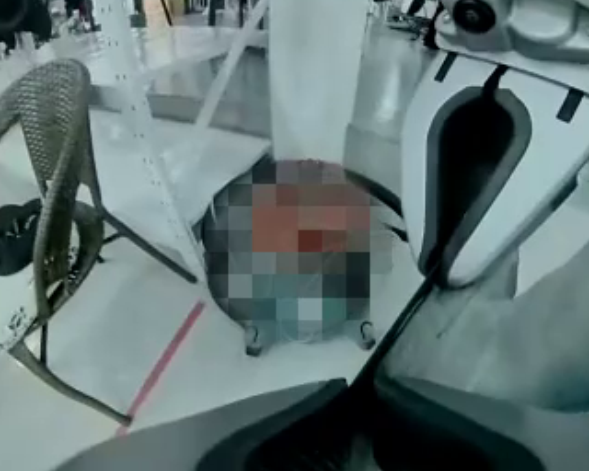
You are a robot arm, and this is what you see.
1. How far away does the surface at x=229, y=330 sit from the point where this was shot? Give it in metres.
0.773 m
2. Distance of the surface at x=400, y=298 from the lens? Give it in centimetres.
76.3 cm
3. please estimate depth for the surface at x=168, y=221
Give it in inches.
28.6 in
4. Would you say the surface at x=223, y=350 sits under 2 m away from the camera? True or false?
true
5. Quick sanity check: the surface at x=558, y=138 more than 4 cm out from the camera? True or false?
true
